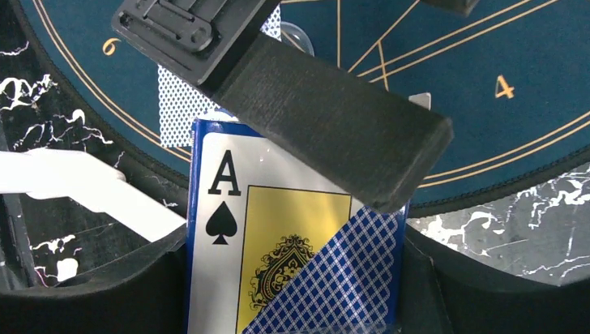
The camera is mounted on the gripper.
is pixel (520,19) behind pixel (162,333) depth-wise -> yes
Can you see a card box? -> yes
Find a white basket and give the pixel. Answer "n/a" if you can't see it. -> n/a
